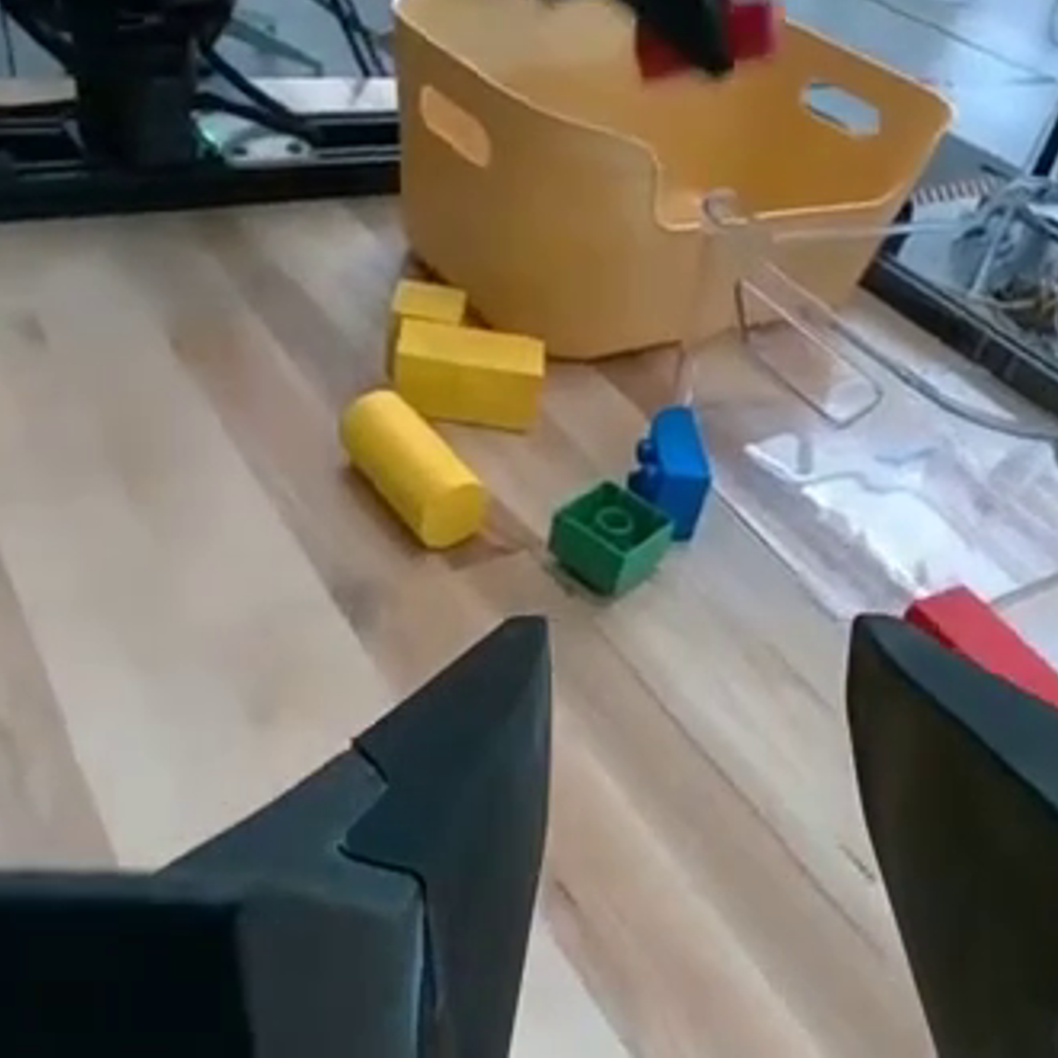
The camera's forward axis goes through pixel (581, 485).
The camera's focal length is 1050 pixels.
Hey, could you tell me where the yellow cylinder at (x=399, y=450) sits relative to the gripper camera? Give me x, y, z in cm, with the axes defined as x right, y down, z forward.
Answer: (-7.2, -1.1, 38.1)
